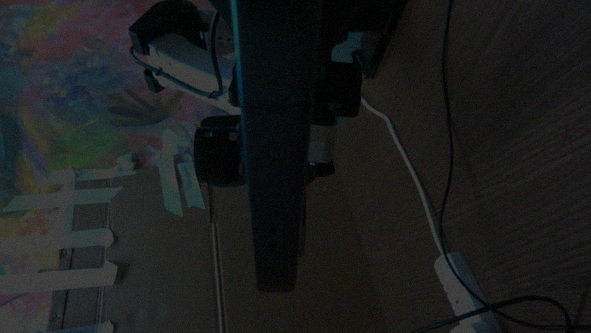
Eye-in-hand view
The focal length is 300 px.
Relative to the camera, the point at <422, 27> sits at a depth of 50 centimetres.
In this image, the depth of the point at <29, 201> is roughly 90 centimetres.
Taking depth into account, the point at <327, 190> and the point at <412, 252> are 41 centimetres apart.
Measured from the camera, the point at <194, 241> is 89 centimetres away.
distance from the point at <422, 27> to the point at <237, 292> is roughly 77 centimetres
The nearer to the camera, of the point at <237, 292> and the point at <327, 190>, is the point at <237, 292>.
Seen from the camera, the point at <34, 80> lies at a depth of 112 centimetres.
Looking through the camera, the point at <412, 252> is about 63 centimetres away.
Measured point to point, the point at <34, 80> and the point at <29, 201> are 51 centimetres apart.
